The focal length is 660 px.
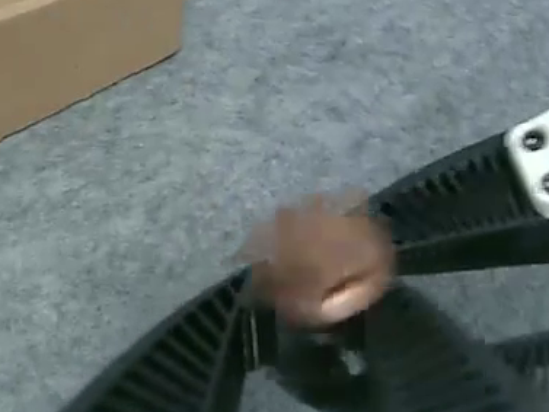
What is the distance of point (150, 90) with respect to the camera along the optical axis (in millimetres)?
360

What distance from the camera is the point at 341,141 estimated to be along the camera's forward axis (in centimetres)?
35.4

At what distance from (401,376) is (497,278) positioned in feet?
0.771

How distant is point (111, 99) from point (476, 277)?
0.208m

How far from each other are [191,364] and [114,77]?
27.9cm

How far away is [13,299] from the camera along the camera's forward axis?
10.99 inches

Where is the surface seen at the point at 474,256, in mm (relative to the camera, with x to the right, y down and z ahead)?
(45, 12, 148)

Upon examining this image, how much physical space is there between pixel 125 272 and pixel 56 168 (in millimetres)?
68

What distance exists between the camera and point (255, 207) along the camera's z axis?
0.322m

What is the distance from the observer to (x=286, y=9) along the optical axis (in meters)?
0.418

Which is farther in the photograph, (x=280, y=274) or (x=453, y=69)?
(x=453, y=69)

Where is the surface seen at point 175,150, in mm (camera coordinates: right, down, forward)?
(-50, -28, 336)

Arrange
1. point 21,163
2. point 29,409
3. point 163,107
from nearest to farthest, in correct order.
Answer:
point 29,409
point 21,163
point 163,107

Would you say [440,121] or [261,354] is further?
[440,121]

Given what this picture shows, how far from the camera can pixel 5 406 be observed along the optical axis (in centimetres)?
25.4

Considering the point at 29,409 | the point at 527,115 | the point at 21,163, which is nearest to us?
the point at 29,409

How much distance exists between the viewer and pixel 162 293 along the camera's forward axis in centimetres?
28.9

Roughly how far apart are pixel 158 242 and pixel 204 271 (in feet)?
0.084

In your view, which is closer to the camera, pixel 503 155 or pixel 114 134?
pixel 503 155

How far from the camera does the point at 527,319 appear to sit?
0.302 metres

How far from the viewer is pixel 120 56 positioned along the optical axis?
34.9 centimetres

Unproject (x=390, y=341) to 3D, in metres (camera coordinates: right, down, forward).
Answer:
(0.019, 0.022, 0.106)

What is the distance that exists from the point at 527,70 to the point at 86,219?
28.7 centimetres
